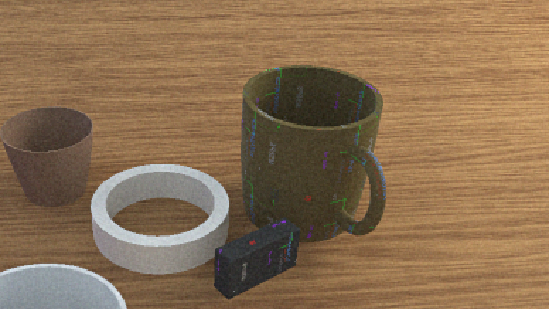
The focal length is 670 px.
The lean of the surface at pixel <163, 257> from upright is 0°.
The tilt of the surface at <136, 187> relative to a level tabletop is 90°.
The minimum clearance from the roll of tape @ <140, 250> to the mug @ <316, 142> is 14 mm.
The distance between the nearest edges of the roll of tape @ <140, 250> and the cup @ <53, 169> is 19 mm.
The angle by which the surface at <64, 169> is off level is 80°.
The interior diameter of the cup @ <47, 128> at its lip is 64 mm.
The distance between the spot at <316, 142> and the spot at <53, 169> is 185 mm.
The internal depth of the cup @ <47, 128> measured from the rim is 48 mm.
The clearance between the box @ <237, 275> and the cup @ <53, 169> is 130 mm.
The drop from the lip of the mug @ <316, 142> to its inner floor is 92 mm.
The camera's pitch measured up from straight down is 58°.
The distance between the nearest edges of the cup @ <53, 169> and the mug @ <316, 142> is 108 mm.
